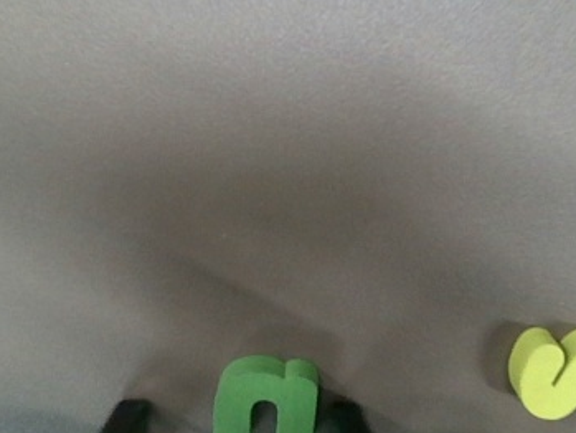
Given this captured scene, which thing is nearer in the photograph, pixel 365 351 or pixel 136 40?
pixel 136 40

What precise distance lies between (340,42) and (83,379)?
0.317ft

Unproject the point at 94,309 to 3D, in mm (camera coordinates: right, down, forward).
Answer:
(-44, 21, 145)

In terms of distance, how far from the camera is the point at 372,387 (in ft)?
0.495

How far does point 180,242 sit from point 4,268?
0.041 m

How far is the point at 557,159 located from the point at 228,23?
74mm

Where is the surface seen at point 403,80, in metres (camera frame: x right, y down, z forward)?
(0.024, -0.028, 0.130)

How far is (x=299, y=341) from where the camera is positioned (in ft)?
0.484

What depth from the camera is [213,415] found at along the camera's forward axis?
153 millimetres

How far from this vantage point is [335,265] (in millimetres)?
142

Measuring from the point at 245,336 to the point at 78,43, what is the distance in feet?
0.239

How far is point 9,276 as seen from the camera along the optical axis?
14.3 cm

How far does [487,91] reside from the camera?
130 millimetres

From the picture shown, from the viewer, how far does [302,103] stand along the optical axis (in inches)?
5.17

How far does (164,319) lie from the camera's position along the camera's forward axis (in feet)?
0.479

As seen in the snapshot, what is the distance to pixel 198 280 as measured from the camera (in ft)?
0.469

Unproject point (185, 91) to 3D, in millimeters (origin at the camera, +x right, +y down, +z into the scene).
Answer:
(-21, -26, 131)

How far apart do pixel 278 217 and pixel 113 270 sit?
1.53 inches

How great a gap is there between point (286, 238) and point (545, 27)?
0.068 meters
